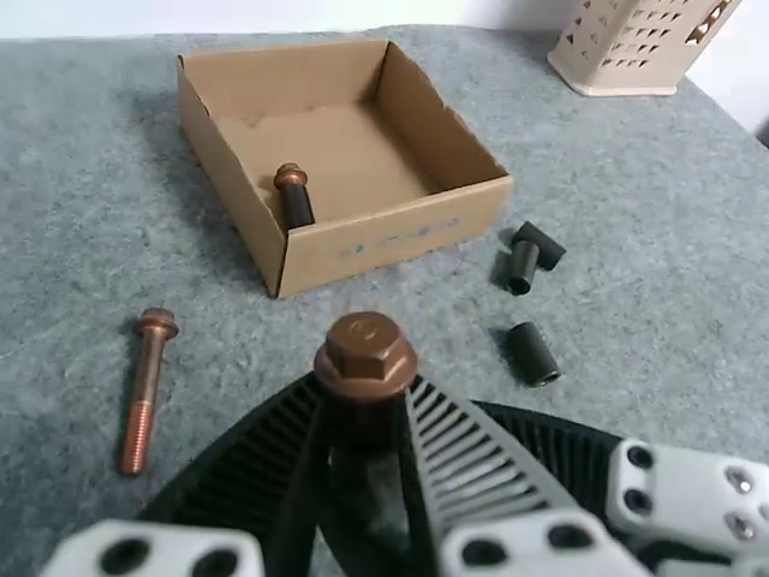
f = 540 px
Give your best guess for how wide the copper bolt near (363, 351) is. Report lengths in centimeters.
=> Approximately 2 centimeters
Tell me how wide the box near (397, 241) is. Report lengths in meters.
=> Approximately 0.16 meters
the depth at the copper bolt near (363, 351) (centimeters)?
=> Approximately 11 centimeters
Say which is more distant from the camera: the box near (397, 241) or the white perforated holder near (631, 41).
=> The white perforated holder
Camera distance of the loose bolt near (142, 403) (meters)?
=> Approximately 0.24 meters
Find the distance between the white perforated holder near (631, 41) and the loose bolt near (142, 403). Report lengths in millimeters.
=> Approximately 482 millimeters
